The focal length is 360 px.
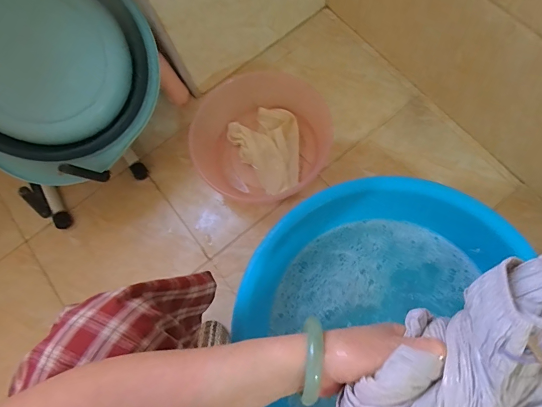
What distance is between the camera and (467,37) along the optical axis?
620mm

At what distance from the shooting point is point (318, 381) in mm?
266

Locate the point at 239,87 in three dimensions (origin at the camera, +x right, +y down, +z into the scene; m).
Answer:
(-0.067, -0.252, 0.788)

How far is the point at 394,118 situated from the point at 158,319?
67.2cm

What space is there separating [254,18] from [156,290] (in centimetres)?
65.9

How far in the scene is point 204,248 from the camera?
30.90 inches

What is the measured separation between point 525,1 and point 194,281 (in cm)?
60.9

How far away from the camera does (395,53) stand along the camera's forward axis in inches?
31.51

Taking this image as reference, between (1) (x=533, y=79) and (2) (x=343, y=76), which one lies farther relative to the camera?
(2) (x=343, y=76)

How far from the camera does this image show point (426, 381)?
0.250m

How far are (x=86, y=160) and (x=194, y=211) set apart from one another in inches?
9.02

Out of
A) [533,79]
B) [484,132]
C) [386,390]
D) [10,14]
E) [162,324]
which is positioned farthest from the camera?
[484,132]

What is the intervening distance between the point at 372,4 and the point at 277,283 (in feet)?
2.041

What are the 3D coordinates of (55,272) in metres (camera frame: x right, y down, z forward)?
(-0.472, 0.152, 0.828)

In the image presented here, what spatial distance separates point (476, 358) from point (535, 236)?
0.600 meters

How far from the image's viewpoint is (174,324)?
0.376 m

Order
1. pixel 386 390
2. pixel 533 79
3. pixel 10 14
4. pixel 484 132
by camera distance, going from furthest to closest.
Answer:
pixel 484 132, pixel 10 14, pixel 533 79, pixel 386 390

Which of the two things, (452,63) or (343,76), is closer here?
(452,63)

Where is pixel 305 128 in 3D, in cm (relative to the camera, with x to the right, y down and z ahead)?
(8.1, -17.1, 82.0)

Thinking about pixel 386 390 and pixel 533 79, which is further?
pixel 533 79

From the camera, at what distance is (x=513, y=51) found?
56.1 cm

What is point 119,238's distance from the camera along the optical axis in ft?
2.661

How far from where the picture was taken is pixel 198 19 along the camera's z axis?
72.3cm
